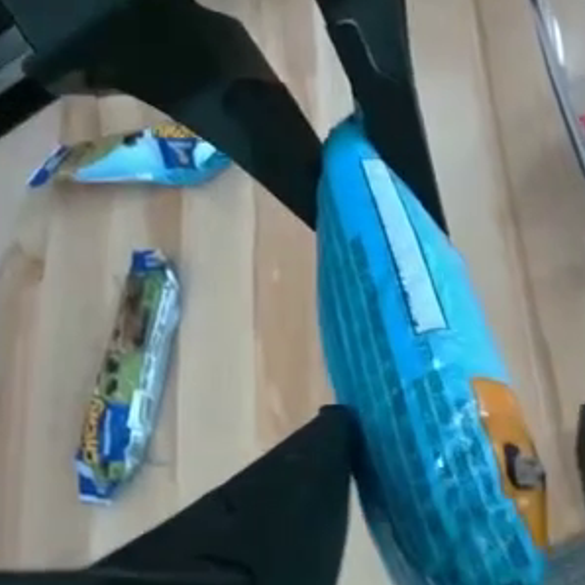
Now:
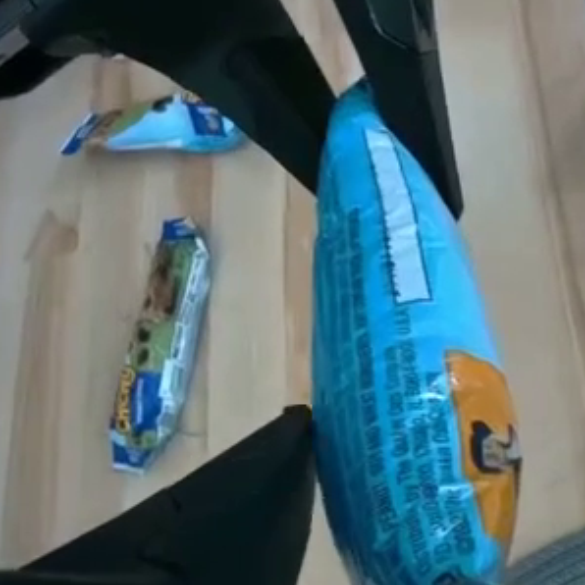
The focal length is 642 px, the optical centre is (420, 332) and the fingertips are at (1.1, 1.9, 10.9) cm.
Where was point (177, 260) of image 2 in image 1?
[147, 291]
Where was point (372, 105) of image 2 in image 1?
[365, 138]
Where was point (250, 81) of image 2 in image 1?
[247, 116]
